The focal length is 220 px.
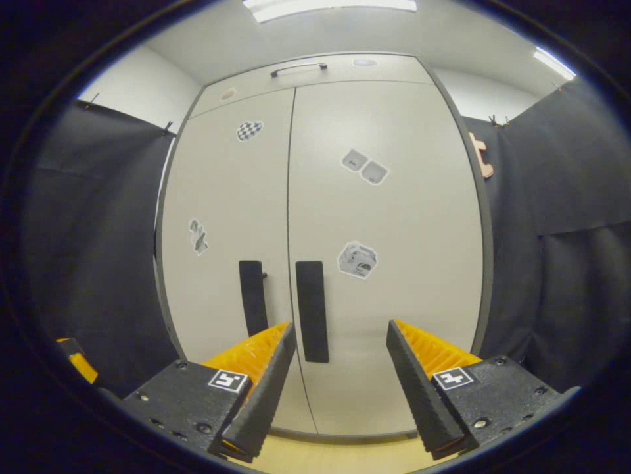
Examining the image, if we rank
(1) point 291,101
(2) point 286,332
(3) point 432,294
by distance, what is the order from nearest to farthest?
(2) point 286,332, (3) point 432,294, (1) point 291,101

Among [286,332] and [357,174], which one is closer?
[286,332]

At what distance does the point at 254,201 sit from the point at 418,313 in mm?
274

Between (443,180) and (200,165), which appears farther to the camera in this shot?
(200,165)

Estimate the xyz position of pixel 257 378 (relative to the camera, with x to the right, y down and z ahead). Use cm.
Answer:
(-3.0, 7.6, 7.7)

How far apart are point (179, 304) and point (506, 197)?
47.02 inches

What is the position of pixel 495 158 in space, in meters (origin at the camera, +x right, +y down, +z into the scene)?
(0.836, -0.435, 0.659)

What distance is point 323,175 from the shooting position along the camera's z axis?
261 mm

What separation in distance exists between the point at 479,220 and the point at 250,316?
0.324 m

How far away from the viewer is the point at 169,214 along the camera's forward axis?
0.314 metres

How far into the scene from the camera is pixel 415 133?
0.235 m

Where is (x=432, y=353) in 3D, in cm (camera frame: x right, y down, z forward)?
(6.1, 7.1, 8.4)

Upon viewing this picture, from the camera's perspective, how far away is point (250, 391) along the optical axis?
0.212ft

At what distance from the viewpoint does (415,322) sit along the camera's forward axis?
0.734 ft

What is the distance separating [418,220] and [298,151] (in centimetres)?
19.2

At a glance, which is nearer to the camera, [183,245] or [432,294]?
[432,294]

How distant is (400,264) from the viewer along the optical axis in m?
0.231

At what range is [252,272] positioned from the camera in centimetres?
24.3

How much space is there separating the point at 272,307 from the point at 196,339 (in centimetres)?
19.2

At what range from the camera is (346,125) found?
259 millimetres

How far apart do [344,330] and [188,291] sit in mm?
262

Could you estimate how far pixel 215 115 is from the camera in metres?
0.318

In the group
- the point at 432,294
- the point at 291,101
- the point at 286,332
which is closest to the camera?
the point at 286,332
